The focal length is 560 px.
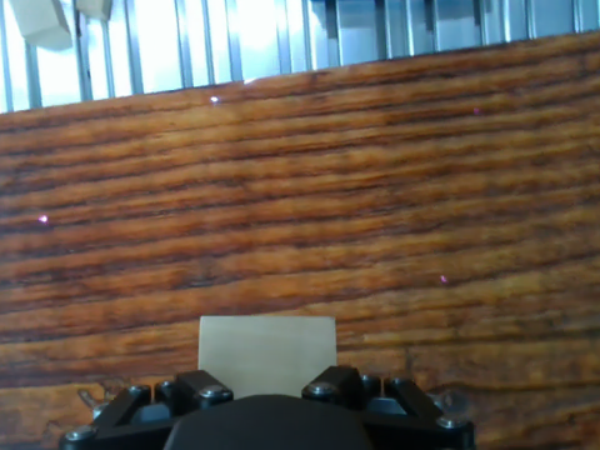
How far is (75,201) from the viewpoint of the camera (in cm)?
44.4

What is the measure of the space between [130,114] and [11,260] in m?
0.150

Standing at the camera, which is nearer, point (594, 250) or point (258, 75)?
point (258, 75)

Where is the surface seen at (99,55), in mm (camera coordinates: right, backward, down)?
(-159, -441, -134)

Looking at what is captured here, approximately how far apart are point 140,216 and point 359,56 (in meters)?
0.219

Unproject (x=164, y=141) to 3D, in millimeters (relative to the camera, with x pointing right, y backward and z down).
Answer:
(-109, -448, -67)

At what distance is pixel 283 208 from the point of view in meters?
0.459

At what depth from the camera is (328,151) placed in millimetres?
460

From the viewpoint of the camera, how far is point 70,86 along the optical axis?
44.0 centimetres

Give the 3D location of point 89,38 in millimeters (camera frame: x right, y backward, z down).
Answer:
(-166, -440, -147)

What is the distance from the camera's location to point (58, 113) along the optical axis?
1.442 ft

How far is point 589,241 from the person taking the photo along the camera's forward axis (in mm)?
482

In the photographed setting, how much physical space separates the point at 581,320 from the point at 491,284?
8.3 cm

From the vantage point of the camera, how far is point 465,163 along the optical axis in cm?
47.0

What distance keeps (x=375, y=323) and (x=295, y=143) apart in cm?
16.2

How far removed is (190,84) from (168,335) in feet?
0.668

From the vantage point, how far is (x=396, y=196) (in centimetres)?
46.7

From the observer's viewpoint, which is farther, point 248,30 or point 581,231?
point 581,231

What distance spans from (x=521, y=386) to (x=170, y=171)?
0.341 metres

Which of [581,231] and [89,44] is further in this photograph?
[581,231]

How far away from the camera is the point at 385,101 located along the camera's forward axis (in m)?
0.462
